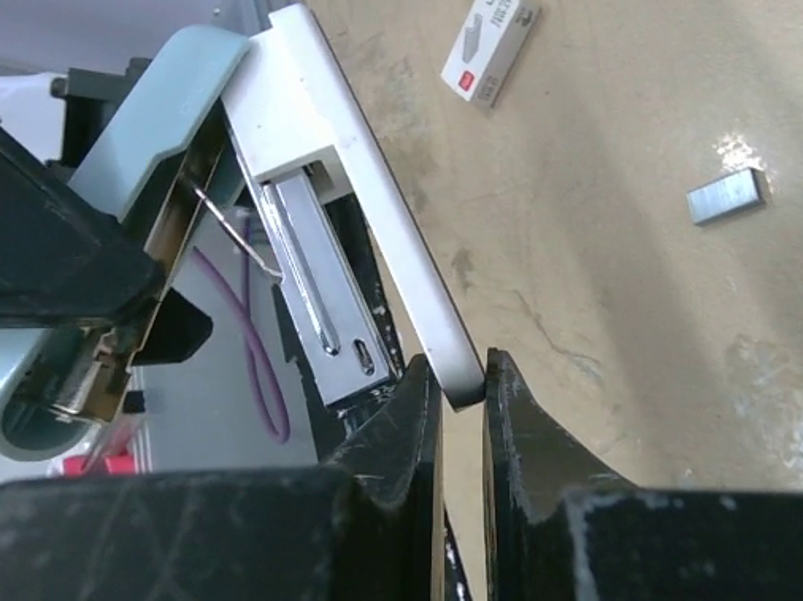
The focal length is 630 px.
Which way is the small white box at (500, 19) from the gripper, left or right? right
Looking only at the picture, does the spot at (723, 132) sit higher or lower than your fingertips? higher
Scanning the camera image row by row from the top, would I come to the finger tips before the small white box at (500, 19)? no
